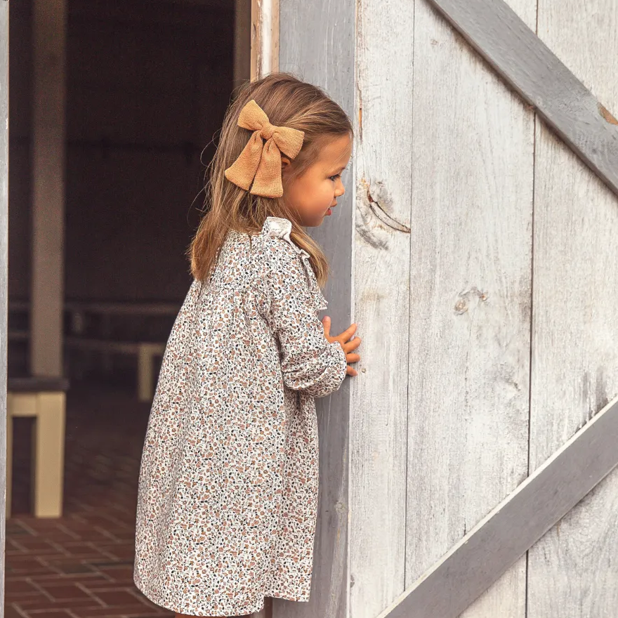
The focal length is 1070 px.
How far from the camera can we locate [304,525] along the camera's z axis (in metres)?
2.31

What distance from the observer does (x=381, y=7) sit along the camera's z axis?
241 centimetres

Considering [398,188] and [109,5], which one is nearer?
[398,188]

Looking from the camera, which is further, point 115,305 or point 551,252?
point 115,305

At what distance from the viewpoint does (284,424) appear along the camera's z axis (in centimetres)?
222

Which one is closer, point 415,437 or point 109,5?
point 415,437

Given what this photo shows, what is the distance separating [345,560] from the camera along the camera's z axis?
95.9 inches

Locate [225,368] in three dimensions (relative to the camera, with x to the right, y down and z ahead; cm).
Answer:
(-17, 12, 217)

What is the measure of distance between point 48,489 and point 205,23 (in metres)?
7.15

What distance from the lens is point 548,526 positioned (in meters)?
2.61

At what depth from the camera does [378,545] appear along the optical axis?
8.15 feet

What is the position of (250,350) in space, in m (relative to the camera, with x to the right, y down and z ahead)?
(-0.12, 0.08, 2.18)

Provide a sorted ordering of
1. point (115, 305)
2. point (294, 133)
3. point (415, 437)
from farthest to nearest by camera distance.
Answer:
point (115, 305), point (415, 437), point (294, 133)

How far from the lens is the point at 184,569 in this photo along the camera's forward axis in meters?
2.17

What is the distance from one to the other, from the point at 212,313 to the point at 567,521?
3.60 ft

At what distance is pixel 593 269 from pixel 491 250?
0.29 metres

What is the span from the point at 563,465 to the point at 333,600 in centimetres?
66

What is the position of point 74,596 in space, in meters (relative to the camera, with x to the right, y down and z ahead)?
(-0.89, 1.10, 4.06)

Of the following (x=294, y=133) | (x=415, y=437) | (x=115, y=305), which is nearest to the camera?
(x=294, y=133)

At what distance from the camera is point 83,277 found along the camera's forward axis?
1198cm

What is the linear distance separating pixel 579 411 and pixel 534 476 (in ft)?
0.66

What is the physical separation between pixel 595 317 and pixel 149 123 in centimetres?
987

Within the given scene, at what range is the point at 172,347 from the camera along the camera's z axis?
2.30 metres
